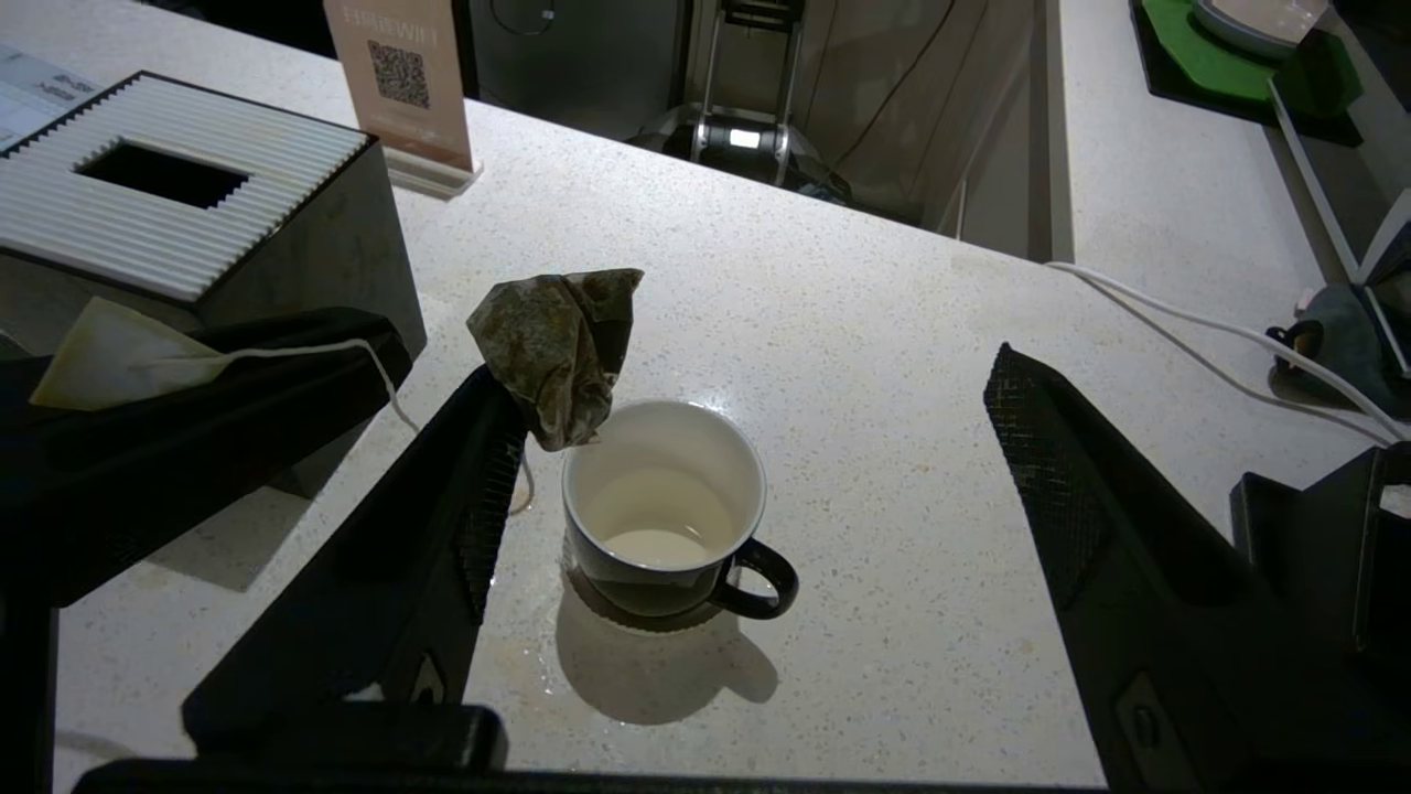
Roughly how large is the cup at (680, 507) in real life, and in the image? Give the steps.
True size ≈ 9.9 cm
Endpoints: (680, 403), (680, 612)
Size in the image = 612 − 403 = 209 px
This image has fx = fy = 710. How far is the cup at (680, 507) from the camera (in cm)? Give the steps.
Distance = focal length × true size ÷ size in the image = 710 × 9.9 ÷ 209 = 33.6 cm
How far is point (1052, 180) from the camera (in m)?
0.741
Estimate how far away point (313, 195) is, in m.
0.326
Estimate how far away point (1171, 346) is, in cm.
55.1
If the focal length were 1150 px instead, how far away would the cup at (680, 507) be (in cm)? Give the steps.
Distance = focal length × true size ÷ size in the image = 1150 × 9.9 ÷ 209 = 54.5 cm
